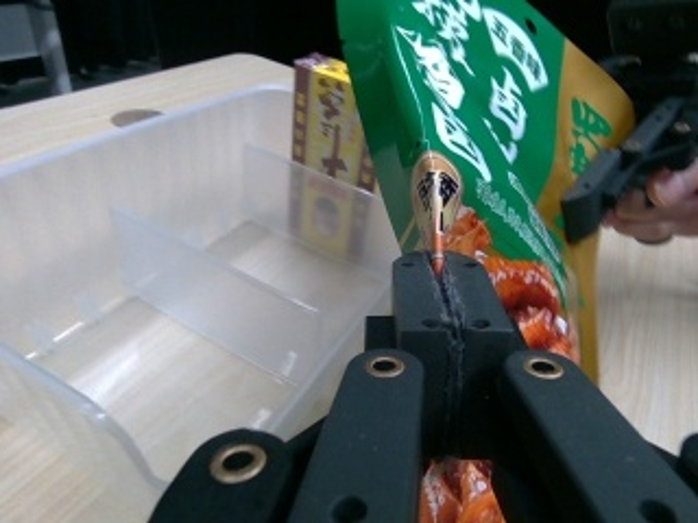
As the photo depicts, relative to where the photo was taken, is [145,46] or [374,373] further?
[145,46]

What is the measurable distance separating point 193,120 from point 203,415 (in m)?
0.161

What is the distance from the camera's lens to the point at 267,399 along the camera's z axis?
238mm

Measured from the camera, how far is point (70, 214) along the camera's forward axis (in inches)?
9.14

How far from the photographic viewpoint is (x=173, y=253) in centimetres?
23.5

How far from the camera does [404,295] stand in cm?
8.7

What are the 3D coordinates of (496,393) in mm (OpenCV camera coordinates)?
(24, 21, 75)

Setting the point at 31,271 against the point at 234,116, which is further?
the point at 234,116

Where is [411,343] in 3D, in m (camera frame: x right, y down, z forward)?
(0.010, 0.013, 0.076)

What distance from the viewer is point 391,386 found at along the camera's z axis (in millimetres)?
64

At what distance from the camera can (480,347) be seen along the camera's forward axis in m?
0.075

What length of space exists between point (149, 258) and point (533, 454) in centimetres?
22.7

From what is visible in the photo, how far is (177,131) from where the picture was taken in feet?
0.885

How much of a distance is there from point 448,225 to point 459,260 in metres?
0.025

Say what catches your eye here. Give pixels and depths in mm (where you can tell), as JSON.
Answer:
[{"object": "clear bin", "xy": [149, 271]}, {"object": "yellow box", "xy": [328, 140], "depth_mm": 280}]

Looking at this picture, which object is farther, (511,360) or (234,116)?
(234,116)

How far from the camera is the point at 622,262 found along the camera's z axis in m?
0.382

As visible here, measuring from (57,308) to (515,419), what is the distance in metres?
0.244
